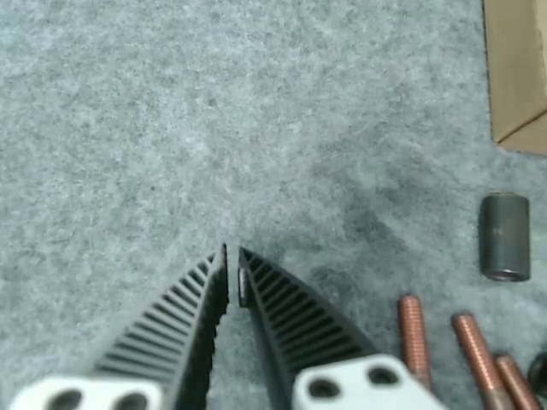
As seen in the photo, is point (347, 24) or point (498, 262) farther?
point (347, 24)

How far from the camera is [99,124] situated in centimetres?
17.1

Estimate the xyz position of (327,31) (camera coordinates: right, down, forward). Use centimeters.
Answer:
(2.7, -8.9, 19.3)

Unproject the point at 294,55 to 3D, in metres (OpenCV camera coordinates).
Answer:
(0.010, -0.075, 0.187)

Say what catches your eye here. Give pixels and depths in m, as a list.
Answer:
- box [517, 69]: 0.163 m

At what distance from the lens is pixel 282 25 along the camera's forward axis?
18.9cm

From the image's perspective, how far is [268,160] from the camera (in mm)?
169

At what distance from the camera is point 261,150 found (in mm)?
171

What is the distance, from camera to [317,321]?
97 mm

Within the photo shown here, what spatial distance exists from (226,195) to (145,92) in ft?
0.206

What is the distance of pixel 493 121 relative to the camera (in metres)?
0.176

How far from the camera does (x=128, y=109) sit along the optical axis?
17.4 centimetres

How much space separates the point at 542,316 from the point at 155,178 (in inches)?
6.54

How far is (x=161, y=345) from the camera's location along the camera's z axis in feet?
0.288

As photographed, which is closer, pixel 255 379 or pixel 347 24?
pixel 255 379

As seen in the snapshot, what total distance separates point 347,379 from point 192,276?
5.7cm

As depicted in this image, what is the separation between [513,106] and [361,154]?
6.5 centimetres
